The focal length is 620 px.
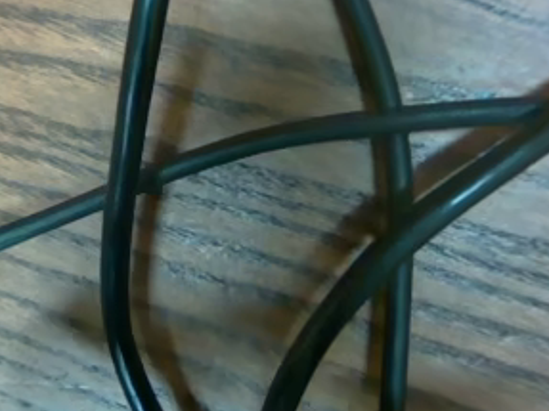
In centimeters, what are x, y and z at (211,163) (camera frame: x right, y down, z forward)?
(-1.2, -0.8, 11.2)

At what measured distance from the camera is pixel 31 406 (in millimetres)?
119

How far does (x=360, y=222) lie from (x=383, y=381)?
2.8 cm

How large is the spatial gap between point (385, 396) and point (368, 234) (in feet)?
0.094

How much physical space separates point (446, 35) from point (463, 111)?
0.53 inches

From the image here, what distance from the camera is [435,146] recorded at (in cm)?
11.3

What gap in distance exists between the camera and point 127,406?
118 millimetres

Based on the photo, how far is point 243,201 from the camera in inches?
4.52

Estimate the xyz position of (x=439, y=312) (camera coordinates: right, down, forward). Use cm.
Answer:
(2.8, 1.9, 11.5)

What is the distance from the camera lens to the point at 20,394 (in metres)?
0.118

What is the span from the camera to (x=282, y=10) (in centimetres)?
11.3

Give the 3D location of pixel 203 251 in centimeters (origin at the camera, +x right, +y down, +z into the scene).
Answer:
(-1.3, 0.9, 11.5)

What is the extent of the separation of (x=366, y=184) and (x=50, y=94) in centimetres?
6.1

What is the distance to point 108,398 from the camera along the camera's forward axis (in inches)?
4.64

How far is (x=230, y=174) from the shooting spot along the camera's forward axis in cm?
11.5

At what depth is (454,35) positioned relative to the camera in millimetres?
112
